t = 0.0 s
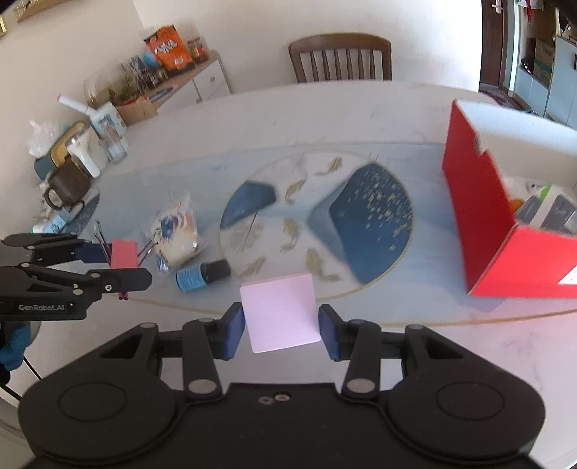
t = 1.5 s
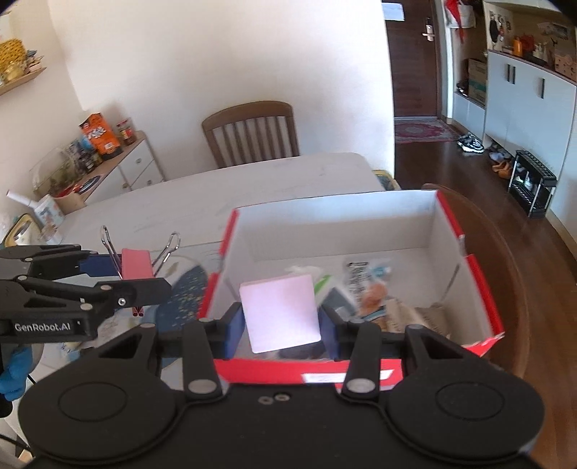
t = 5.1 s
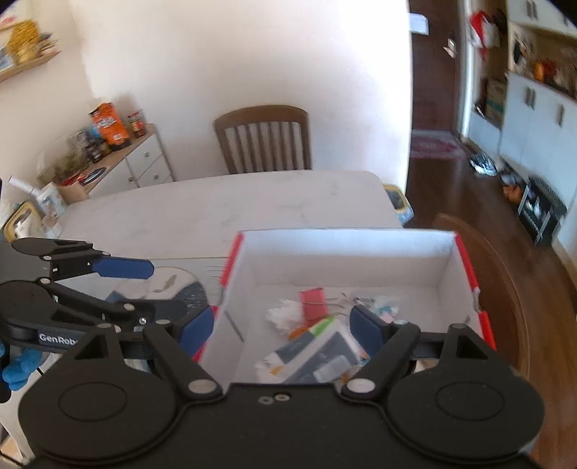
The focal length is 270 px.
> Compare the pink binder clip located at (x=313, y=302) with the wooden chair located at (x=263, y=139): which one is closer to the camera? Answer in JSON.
{"result": "pink binder clip"}
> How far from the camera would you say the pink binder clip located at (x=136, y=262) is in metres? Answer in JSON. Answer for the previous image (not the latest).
{"result_m": 0.18}
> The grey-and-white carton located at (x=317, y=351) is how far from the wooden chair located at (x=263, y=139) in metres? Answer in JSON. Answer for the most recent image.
{"result_m": 1.14}
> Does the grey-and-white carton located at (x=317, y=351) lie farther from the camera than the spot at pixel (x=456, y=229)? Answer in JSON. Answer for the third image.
{"result": false}
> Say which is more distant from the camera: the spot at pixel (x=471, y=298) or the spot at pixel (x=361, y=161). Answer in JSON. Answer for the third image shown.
{"result": "spot at pixel (x=361, y=161)"}
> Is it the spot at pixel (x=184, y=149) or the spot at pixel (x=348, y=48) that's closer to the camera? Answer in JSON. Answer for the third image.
{"result": "spot at pixel (x=348, y=48)"}
